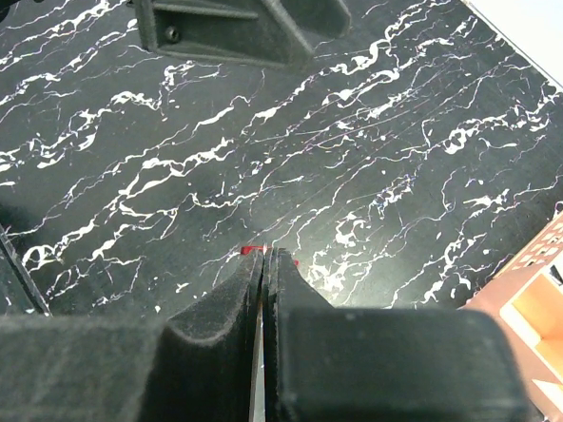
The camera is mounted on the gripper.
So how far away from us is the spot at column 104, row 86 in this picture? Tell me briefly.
In camera coordinates, the spot at column 104, row 86 has a depth of 19.7 in.
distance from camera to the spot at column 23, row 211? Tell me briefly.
From the lens, the spot at column 23, row 211 is about 17.6 in away.
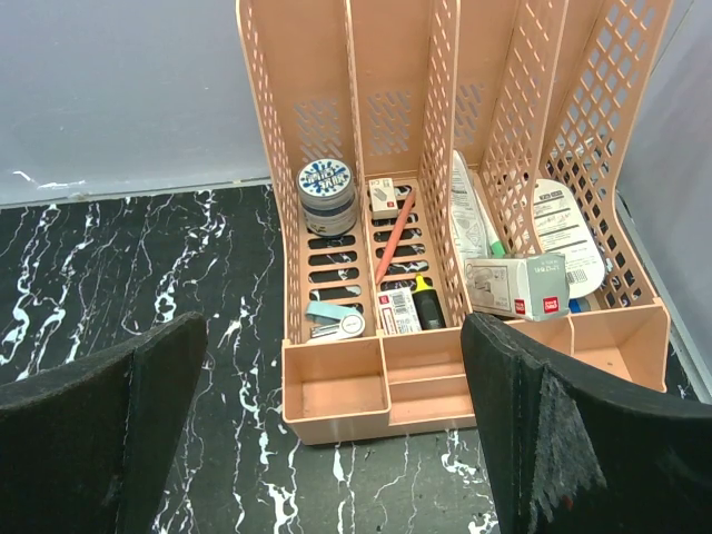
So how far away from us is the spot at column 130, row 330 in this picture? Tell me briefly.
In camera coordinates, the spot at column 130, row 330 has a depth of 19.0 in.
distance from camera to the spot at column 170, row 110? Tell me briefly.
From the lens, the spot at column 170, row 110 is about 20.9 in away.
